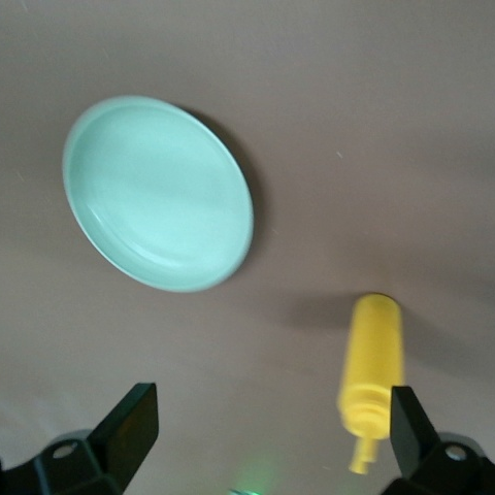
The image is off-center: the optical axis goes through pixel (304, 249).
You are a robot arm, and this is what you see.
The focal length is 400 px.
With x right, y down, z forward as the camera axes, give the position of the yellow squeeze bottle relative to the gripper's fingertips in m.
=> [0.070, 0.029, 0.171]
